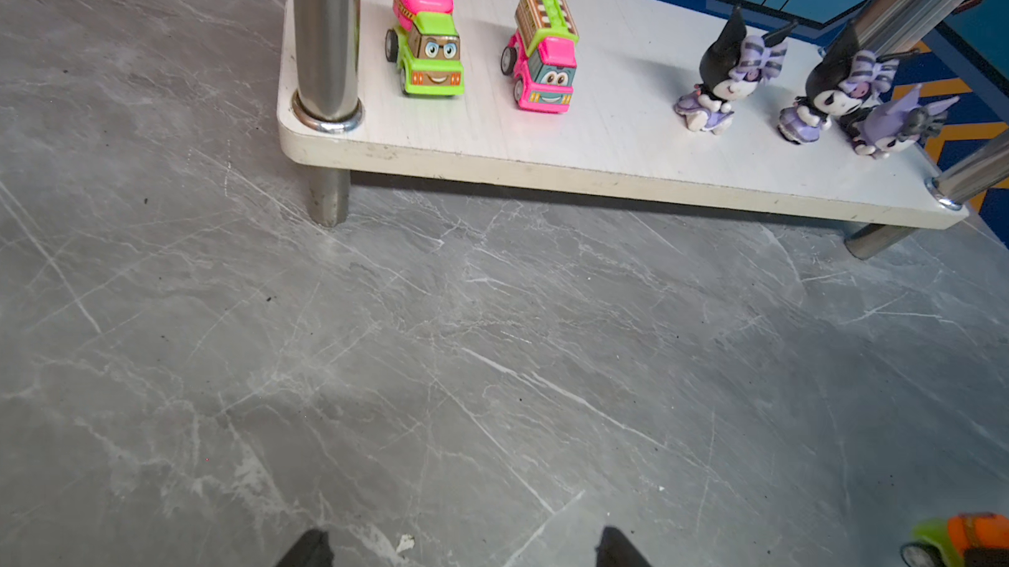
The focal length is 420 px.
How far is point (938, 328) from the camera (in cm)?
36.2
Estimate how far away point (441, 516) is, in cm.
18.6
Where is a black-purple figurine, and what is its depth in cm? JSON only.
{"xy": [742, 60], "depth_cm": 23.0}
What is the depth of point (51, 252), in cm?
19.1
